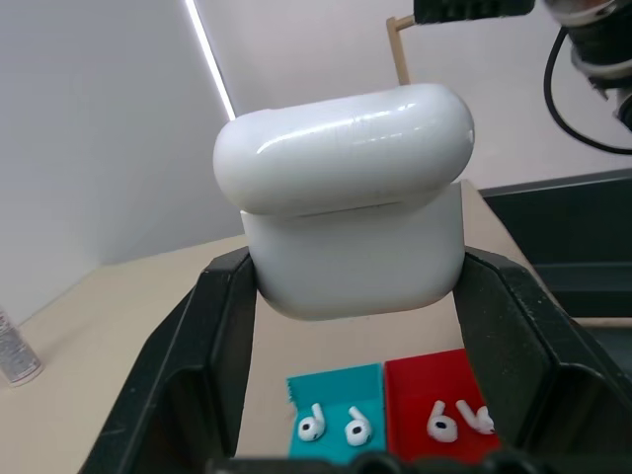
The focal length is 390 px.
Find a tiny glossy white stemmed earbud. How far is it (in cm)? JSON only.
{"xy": [441, 427], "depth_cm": 23.1}
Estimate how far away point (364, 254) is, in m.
0.09
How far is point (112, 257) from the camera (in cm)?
85.0
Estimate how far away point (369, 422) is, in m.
0.25
